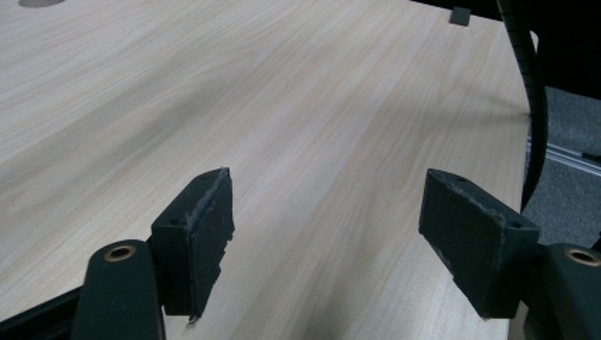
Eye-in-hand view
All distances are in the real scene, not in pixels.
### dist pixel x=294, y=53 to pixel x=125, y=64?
151 mm

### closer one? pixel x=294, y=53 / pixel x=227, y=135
Pixel x=227, y=135

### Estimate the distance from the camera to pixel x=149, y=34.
306 mm

